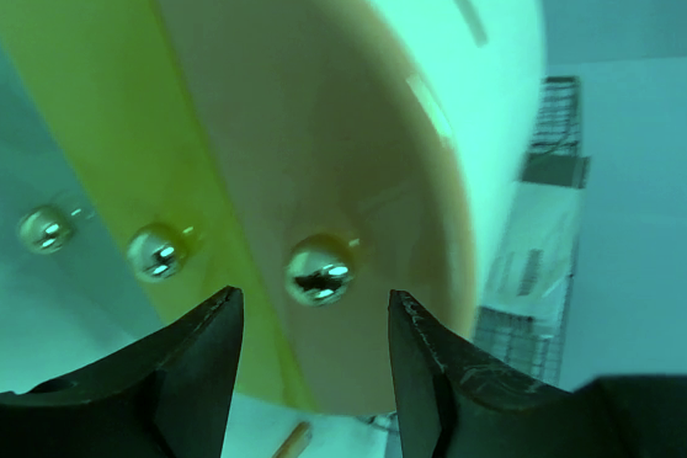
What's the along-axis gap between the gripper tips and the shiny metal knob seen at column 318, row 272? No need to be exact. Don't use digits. Eight millimetres.
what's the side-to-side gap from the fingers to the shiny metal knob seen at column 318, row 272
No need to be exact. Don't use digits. One millimetre to the right.
